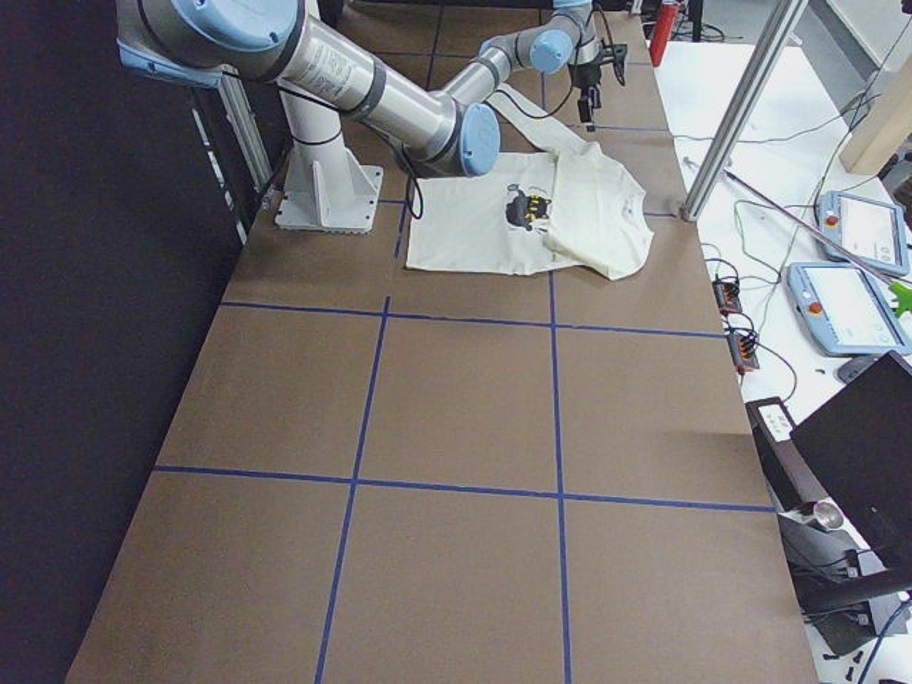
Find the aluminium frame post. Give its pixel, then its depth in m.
(781, 23), 1.015 m
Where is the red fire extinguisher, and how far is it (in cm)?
(664, 23), 196.7 cm
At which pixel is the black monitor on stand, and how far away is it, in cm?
(840, 478), 92.7 cm
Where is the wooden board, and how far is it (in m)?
(884, 128), 1.592 m
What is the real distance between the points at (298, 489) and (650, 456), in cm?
69.5
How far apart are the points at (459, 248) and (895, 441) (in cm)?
95.1
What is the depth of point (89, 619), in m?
0.899
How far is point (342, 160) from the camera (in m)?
1.351
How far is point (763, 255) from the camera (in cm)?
150.7
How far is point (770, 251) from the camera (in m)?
1.516
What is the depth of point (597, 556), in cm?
94.5
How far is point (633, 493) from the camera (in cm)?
100.7
